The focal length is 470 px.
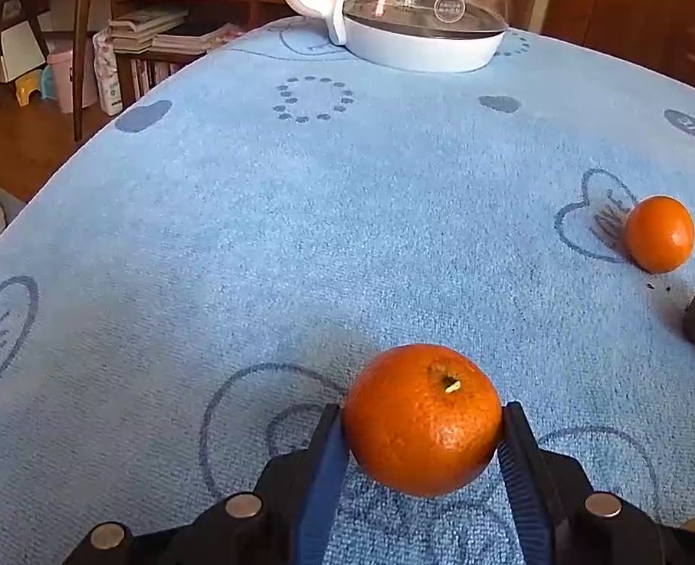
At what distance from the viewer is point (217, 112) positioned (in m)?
0.263

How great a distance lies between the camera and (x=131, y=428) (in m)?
0.131

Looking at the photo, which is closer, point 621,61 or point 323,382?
point 323,382

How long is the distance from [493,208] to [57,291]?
7.94 inches

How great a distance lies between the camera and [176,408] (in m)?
0.139

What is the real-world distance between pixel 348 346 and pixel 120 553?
109 mm

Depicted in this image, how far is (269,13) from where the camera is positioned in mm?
1361

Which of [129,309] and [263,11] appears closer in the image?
[129,309]

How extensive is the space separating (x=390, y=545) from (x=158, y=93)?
0.953 feet

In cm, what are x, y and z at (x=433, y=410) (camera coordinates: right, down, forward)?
(1.8, 2.8, 9.9)

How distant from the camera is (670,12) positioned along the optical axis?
3.053 ft

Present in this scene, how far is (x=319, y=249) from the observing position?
0.193m

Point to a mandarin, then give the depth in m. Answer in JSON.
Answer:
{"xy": [422, 418], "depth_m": 0.099}

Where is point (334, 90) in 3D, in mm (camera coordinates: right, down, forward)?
(-12, -125, 293)

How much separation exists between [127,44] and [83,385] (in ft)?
6.470

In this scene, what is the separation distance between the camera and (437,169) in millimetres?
240

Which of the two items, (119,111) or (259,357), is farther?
(119,111)

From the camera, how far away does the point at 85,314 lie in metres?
0.160
